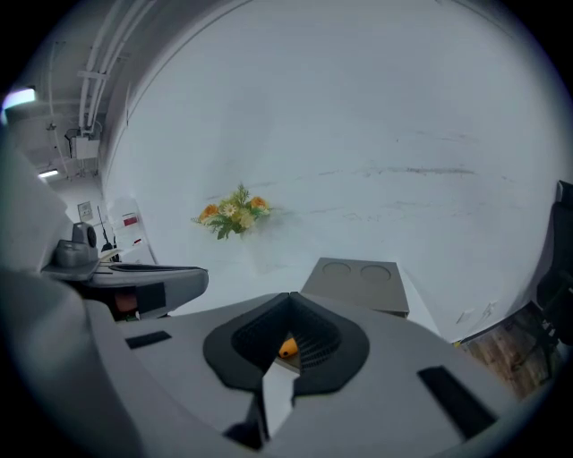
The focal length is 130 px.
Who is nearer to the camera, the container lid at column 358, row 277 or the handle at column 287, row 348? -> Depth-wise, of the container lid at column 358, row 277 and the handle at column 287, row 348, the nearer is the handle.
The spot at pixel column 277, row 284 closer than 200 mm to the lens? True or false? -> false
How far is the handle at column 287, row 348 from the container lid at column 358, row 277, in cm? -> The actual distance between the handle at column 287, row 348 and the container lid at column 358, row 277 is close to 23.2 cm.
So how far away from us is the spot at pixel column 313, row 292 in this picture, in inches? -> Measured from the camera, the spot at pixel column 313, row 292 is 11.6 in away.
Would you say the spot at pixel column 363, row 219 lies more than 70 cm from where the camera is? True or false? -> false
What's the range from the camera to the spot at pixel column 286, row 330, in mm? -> In camera coordinates, the spot at pixel column 286, row 330 has a depth of 92 mm.
